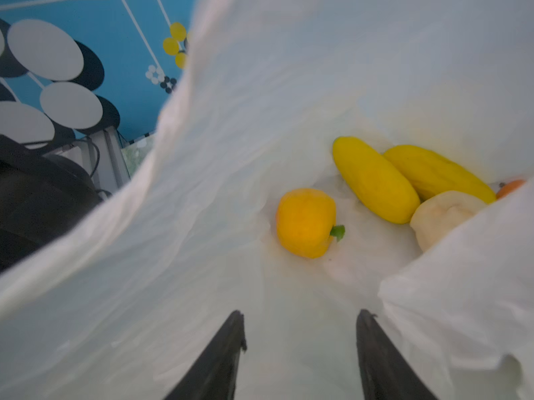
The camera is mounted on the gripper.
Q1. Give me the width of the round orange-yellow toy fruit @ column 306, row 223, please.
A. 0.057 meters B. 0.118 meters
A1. A

